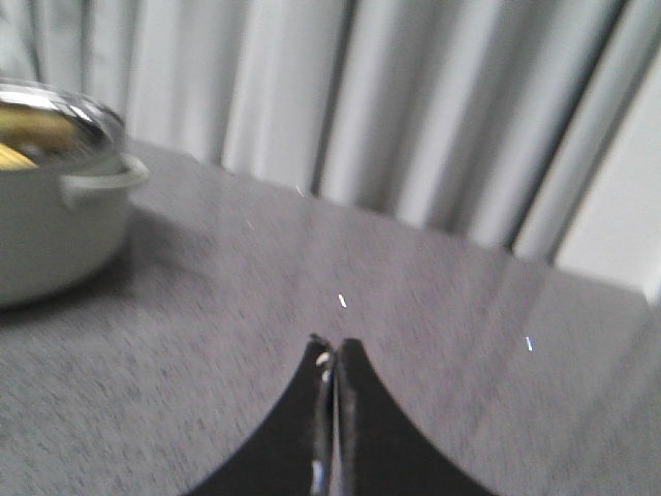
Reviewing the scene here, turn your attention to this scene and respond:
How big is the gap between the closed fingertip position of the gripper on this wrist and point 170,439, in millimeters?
270

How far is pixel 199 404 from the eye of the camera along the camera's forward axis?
1.216 feet

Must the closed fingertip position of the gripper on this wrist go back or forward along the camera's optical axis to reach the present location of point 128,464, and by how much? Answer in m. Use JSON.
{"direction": "forward", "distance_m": 0.202}

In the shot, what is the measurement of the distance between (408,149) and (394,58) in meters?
0.132

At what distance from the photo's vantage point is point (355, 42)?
0.684 meters

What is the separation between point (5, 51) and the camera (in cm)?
85.3

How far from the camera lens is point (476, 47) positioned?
0.637 meters

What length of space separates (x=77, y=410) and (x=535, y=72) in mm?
614

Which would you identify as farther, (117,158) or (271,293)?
(271,293)

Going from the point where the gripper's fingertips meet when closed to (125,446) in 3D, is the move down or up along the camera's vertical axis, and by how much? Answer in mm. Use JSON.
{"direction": "down", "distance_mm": 104}

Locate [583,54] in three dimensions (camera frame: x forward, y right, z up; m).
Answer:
(0.606, 0.295, 0.217)

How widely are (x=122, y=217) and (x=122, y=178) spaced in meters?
0.048

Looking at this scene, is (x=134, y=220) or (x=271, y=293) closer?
(x=271, y=293)

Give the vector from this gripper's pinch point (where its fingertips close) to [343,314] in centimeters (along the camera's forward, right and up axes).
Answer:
(38.7, 0.8, -4.6)

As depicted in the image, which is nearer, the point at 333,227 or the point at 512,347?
the point at 512,347

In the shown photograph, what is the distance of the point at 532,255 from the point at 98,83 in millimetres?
725

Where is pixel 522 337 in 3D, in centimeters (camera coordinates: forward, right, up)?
(53.0, 19.6, -10.4)

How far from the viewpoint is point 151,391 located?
14.68 inches

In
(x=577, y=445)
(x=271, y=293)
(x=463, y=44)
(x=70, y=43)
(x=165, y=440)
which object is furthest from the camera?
(x=70, y=43)

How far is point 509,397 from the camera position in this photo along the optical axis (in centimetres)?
44.5

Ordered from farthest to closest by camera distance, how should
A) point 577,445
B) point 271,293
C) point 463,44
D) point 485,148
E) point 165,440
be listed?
point 485,148 → point 463,44 → point 271,293 → point 577,445 → point 165,440

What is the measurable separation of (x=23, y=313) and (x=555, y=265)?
634 millimetres

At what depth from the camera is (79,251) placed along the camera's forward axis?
42.4 centimetres

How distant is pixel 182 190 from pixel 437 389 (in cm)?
42.9

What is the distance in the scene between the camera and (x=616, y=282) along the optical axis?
2.251 ft

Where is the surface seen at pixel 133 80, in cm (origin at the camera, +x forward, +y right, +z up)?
(79.7, -31.4, 24.6)

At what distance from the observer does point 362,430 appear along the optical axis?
0.077 metres
